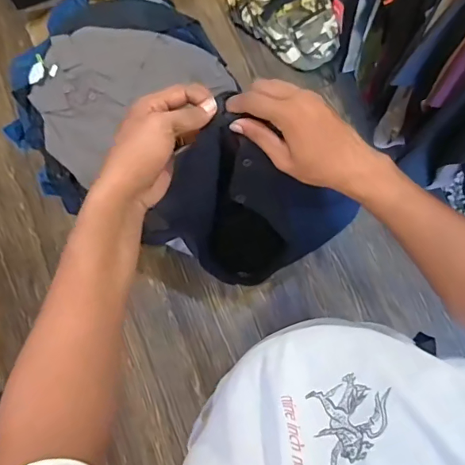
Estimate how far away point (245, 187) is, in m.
0.475
